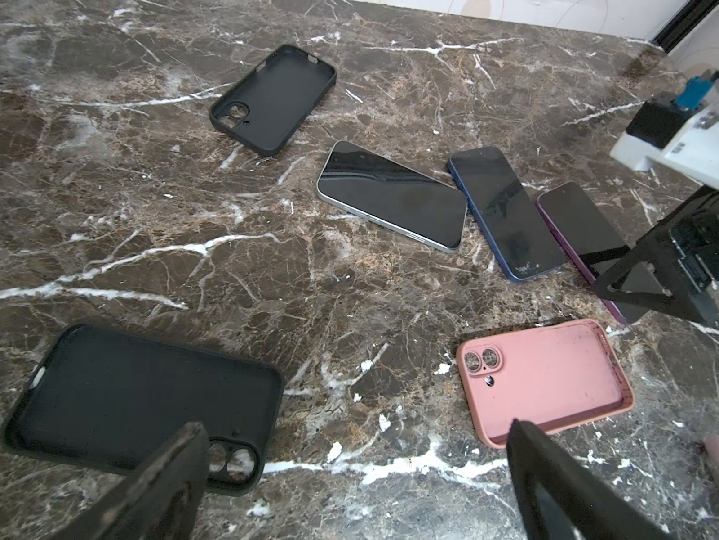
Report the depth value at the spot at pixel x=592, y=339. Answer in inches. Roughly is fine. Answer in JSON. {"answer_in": 11}
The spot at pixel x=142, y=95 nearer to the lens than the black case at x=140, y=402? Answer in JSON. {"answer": false}
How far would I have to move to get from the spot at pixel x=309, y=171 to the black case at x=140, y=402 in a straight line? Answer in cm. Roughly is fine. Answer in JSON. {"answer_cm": 22}
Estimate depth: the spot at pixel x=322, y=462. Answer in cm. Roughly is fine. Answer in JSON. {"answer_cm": 20}
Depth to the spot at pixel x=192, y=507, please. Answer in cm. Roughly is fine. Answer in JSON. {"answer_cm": 9}
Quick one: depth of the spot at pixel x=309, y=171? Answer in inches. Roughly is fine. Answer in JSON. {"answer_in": 12}
